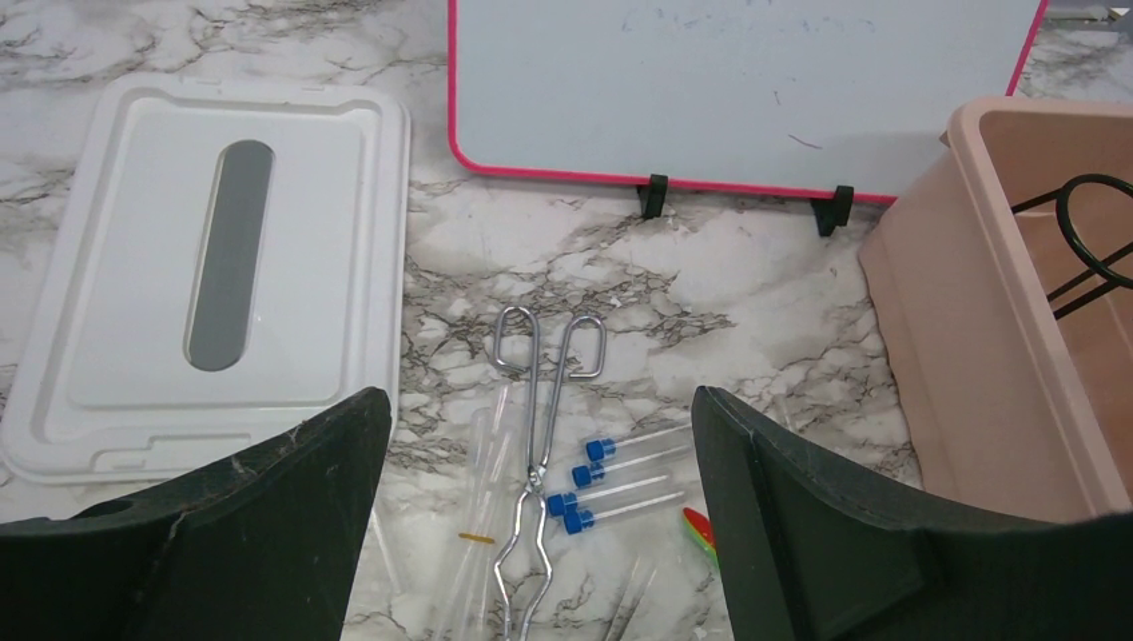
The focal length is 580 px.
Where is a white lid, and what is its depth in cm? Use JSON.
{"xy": [186, 281], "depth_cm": 36.4}
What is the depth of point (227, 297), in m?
0.365
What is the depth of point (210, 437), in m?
0.335
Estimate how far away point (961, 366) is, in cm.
35.6
